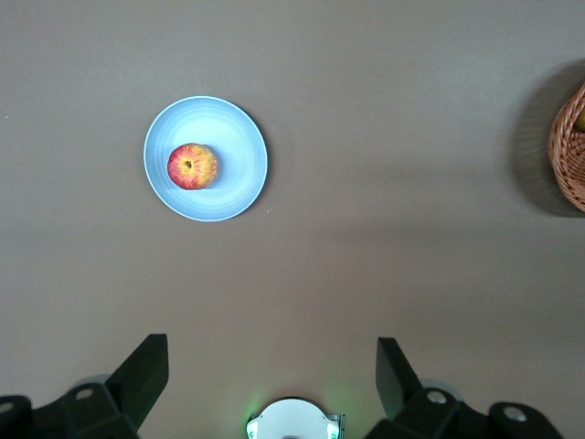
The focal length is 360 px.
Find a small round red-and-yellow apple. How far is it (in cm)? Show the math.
Pixel: (192, 166)
Edges: (167, 166), (217, 166)
Size in pixels = 217 - 167 = 50 px
Actual size ~ 7.3 cm
Depth = focal length * actual size / size in pixels = 360 * 7.3 / 50 = 52.6 cm
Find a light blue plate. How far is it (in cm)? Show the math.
Pixel: (207, 121)
Edges: (205, 96), (205, 220)
Size in pixels = 220 - 96 = 124 px
Actual size ~ 19.8 cm
Depth = focal length * actual size / size in pixels = 360 * 19.8 / 124 = 57.5 cm
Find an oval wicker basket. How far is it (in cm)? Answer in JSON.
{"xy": [565, 141], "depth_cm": 49.5}
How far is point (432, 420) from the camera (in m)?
0.095
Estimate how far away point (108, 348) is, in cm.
68.7
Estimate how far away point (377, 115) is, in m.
0.562
